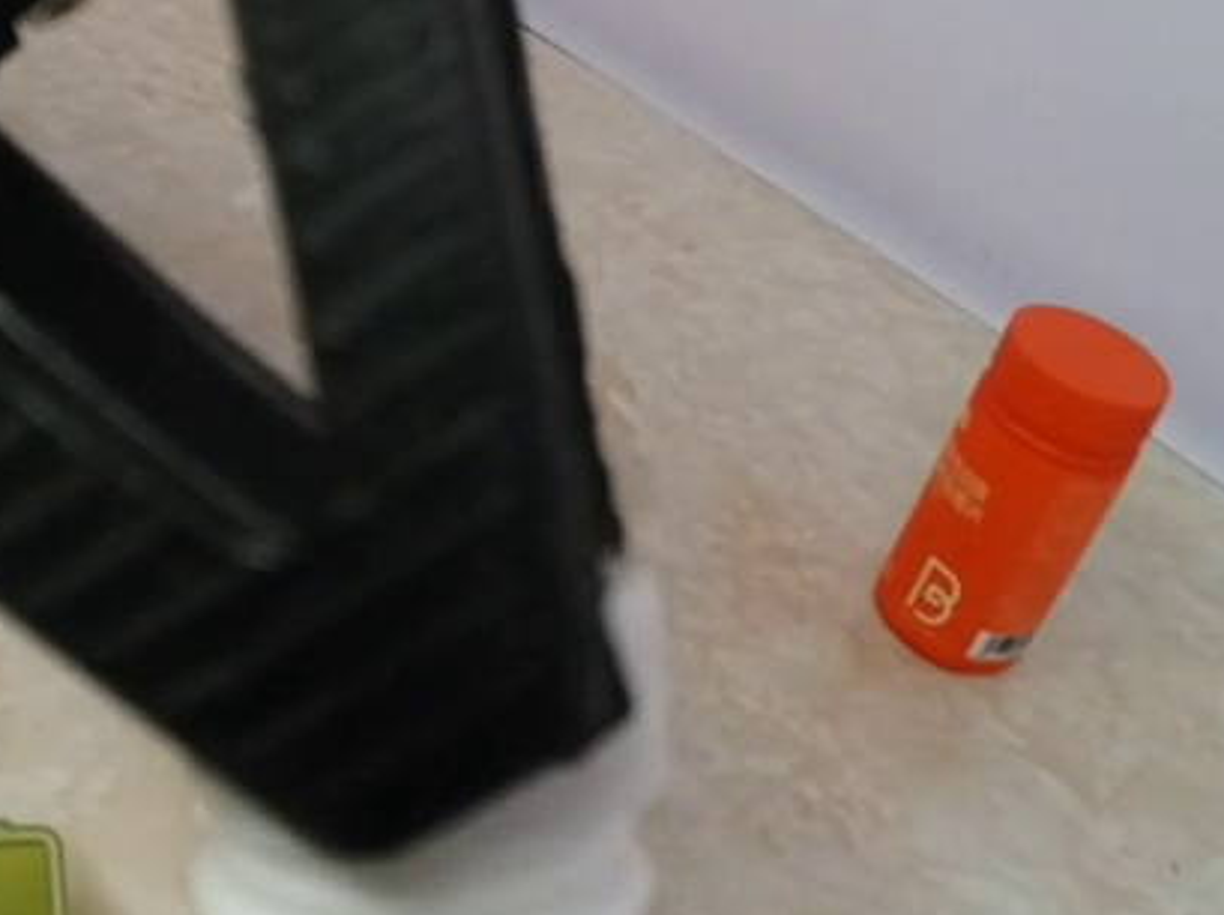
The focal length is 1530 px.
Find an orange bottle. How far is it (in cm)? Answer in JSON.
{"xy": [1063, 408], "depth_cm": 40.0}
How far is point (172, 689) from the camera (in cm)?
6.7
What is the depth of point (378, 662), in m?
0.066
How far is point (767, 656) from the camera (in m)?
0.440
